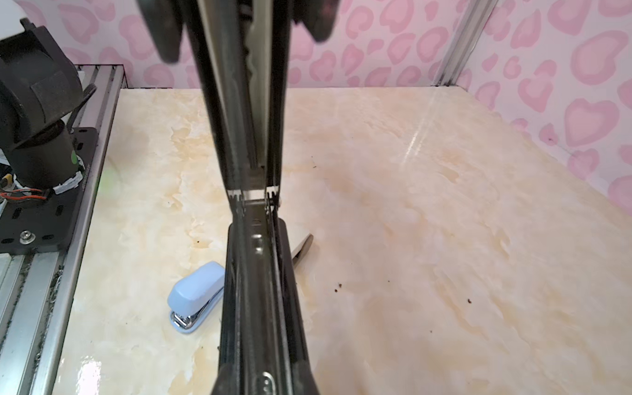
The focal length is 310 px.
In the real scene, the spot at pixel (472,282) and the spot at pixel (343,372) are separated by 18.1cm, point to point.
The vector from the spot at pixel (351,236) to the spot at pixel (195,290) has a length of 19.2cm.
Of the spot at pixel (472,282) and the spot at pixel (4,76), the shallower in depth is the spot at pixel (4,76).
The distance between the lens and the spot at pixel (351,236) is 37.3cm.
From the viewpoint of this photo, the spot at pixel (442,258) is 38.1cm away.
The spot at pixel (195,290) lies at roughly 24.1cm from the camera.
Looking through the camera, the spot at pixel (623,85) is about 55.2cm away.
